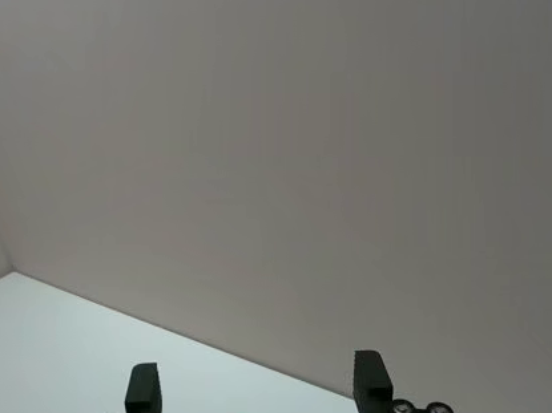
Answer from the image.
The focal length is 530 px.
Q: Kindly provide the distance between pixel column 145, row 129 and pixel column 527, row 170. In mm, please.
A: roughly 321 mm
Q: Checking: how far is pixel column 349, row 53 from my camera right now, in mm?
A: roughly 309 mm
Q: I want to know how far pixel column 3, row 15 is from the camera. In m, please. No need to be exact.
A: roughly 0.54 m
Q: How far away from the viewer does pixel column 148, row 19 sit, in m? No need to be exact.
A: roughly 0.41 m
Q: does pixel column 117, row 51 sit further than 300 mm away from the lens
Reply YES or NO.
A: YES
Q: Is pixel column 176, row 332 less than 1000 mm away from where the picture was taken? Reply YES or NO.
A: YES
